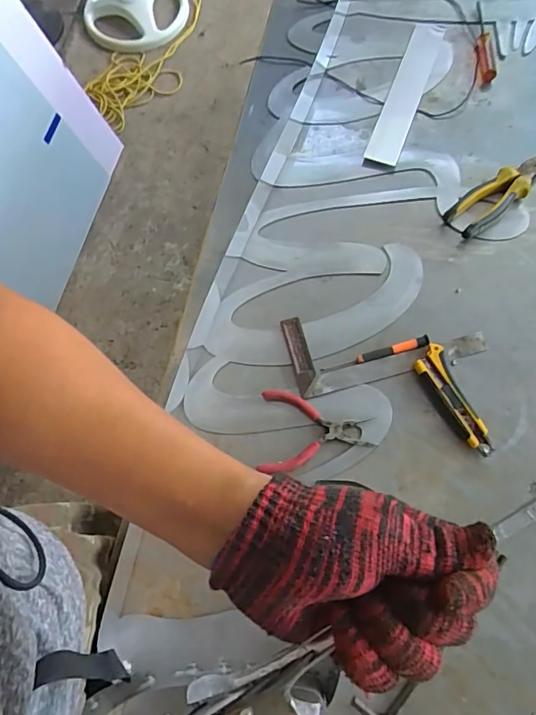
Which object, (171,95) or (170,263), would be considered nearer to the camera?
(170,263)

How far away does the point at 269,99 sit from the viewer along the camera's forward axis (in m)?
0.837

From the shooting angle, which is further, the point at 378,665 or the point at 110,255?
the point at 110,255

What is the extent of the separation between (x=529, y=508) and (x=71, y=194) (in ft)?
5.376

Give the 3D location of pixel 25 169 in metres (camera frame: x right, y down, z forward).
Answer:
(-0.710, -0.549, 1.468)

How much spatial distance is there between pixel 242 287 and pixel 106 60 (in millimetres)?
1748

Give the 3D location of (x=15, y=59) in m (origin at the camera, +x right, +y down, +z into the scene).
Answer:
(-0.676, -0.797, 1.346)

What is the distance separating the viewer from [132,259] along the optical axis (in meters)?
1.642

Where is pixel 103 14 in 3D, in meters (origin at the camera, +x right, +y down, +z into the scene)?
(-0.647, -1.353, 1.979)

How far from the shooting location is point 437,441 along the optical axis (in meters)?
0.610

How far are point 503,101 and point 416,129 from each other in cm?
15.5

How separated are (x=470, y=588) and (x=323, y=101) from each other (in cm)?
79.9

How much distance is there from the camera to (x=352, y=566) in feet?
0.752

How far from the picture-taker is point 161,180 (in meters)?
1.734

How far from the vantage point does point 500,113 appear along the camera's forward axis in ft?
2.603

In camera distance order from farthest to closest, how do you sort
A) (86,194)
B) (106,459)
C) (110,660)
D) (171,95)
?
(171,95) > (86,194) > (110,660) > (106,459)

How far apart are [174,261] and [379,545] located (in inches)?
58.61

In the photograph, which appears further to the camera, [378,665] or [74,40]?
[74,40]

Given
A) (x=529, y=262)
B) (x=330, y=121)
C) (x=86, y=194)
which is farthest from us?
(x=86, y=194)

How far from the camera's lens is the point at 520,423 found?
61.5 cm

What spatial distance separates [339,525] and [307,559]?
2.2 cm

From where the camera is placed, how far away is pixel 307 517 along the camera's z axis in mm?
241

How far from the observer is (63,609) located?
43.9 cm
